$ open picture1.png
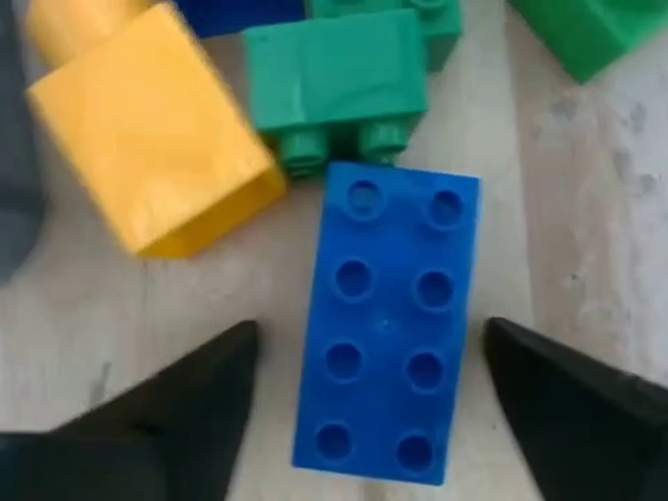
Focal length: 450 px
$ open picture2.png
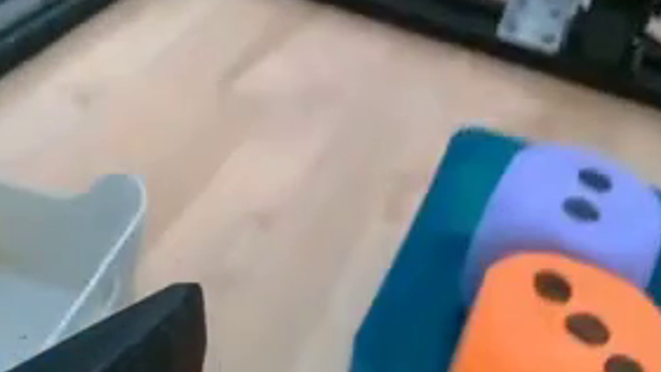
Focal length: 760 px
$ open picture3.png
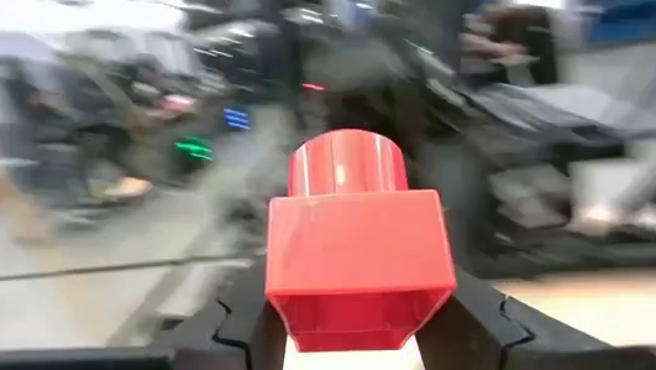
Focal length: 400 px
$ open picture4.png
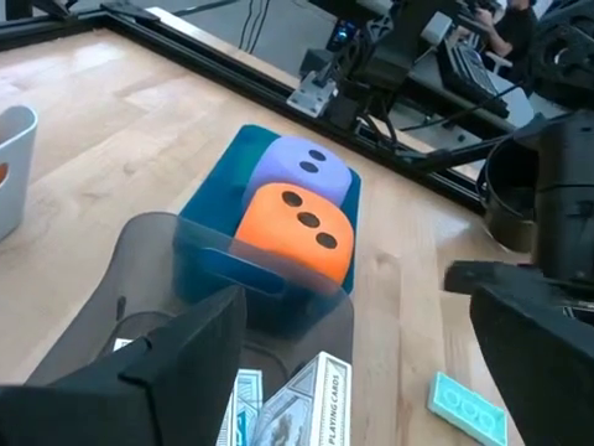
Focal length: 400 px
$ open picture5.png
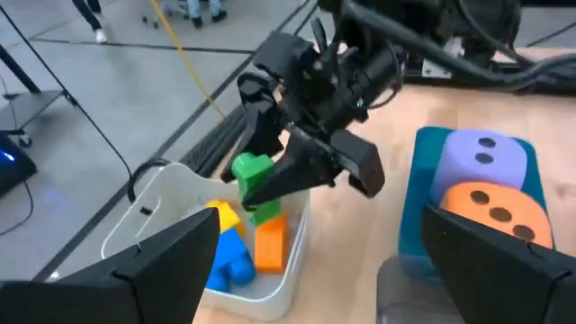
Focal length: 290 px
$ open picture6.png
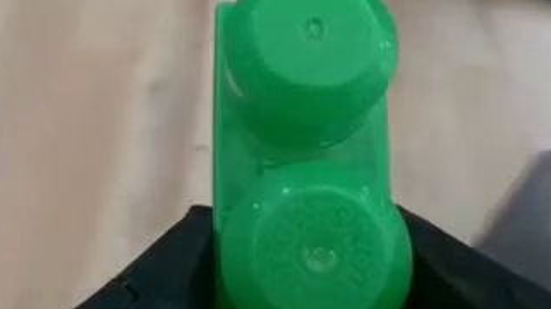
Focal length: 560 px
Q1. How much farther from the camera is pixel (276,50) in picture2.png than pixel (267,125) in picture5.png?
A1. 282 millimetres.

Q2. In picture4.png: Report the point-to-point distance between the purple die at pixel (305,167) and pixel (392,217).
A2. About 200 millimetres.

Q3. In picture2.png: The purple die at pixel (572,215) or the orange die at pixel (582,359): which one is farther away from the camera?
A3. The purple die.

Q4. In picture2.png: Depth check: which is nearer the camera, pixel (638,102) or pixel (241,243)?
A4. Pixel (241,243).

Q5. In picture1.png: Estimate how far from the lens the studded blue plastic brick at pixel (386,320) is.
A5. About 88 millimetres.

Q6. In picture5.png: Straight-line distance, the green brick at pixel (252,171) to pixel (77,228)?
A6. About 1769 millimetres.

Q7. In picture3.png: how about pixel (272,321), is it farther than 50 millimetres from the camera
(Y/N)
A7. Y.

